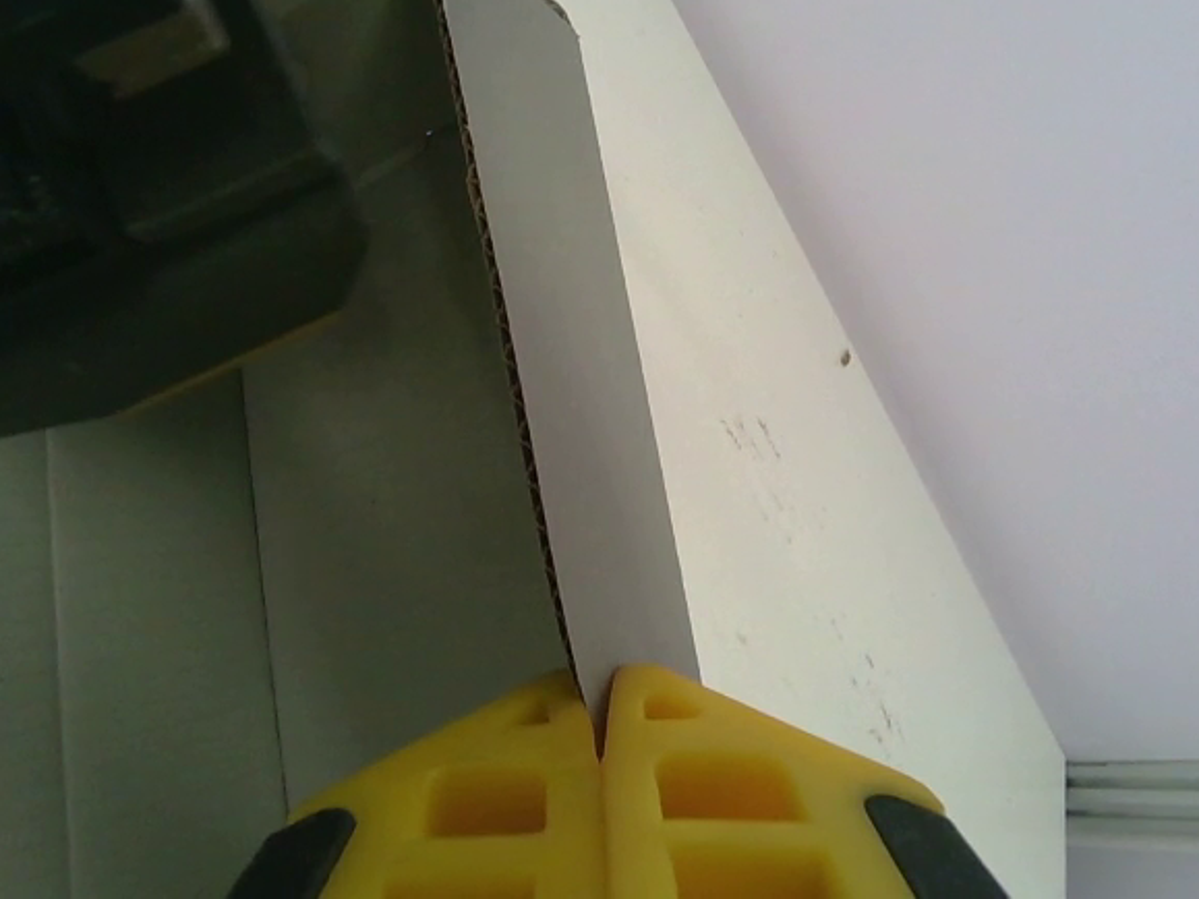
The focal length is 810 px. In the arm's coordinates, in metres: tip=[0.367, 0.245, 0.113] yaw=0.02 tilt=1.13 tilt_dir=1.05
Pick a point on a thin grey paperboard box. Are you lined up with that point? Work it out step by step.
Thin grey paperboard box: pixel (191, 607)
Where the gripper would land if lowered vertically: (207, 732)
Error right in the picture ≈ -0.007 m
Error up in the picture ≈ 0.023 m
Picture right, in the arm's axes = (cos(yaw), sin(yaw)) = (cos(0.02), sin(0.02)) = (1.000, 0.020)
Picture up, in the arm's axes = (-sin(yaw), cos(yaw)) = (-0.020, 1.000)
Move = error right × picture right + error up × picture up = -0.007 × (1.000, 0.020) + 0.023 × (-0.020, 1.000) = (-0.007, 0.023) m
Target = tip + move = (0.367, 0.245) + (-0.007, 0.023) = (0.360, 0.268) m
Length of the move = √((-0.007)² + 0.023²) = 0.024 m
Lined up (within 0.02 m)? 0.024 ≥ 0.02, so no
